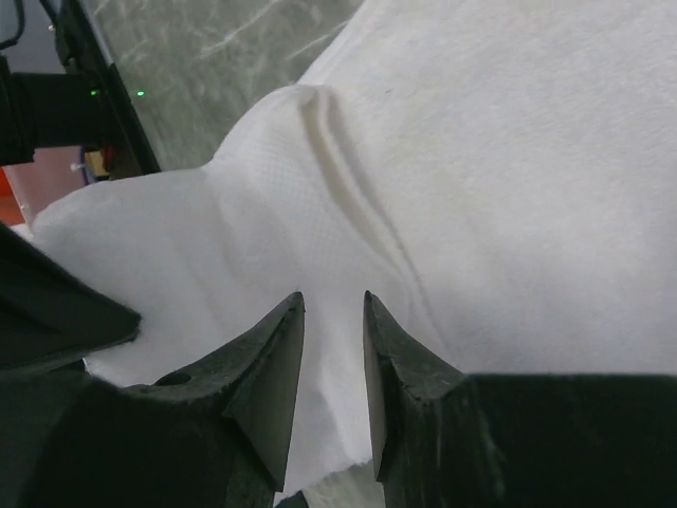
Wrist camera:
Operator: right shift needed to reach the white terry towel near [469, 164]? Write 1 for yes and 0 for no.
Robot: 1
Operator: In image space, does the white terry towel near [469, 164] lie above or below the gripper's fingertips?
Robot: The white terry towel near [469, 164] appears above the gripper's fingertips in the photo.
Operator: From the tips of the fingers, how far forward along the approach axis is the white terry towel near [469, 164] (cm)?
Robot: About 5.3 cm along the axis.
